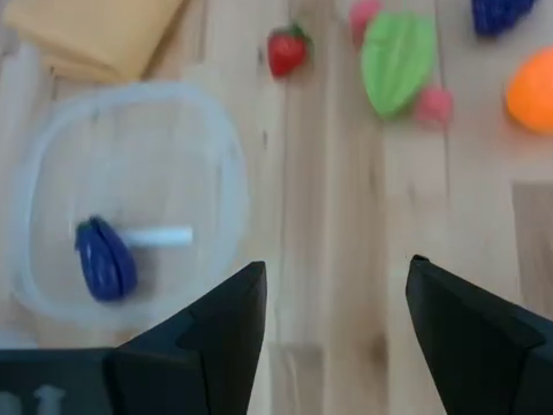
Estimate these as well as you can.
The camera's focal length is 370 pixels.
Query: How far are the tips of the gripper jaws from the yellow-orange cloth seen at (x=95, y=36)? Give it in centimetres. No need to be exact. Spell it out.
Result: Thirty-one centimetres
Query: Is the target, the purple eggplant seen at (x=107, y=261), left or right of where the fingers are?
Result: Left
Query: remaining TCP advance to the purple eggplant seen at (x=107, y=261)? Give it in centimetres. No need to be exact. Spell it out.
Result: Fourteen centimetres
